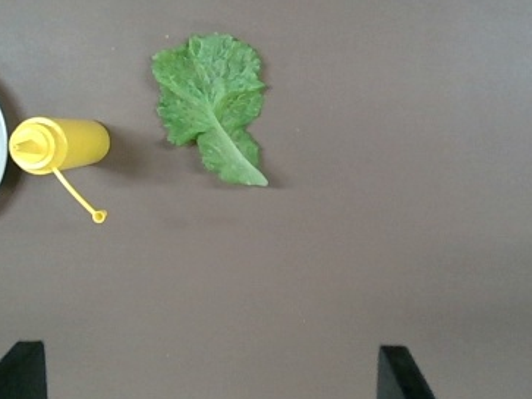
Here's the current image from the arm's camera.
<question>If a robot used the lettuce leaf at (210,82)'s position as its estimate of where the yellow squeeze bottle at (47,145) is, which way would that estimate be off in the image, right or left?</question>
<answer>Right.</answer>
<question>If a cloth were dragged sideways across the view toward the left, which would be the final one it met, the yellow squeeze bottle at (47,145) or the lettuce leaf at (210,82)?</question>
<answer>The yellow squeeze bottle.</answer>
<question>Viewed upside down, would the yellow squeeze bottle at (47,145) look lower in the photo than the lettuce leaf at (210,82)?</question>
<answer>No.</answer>
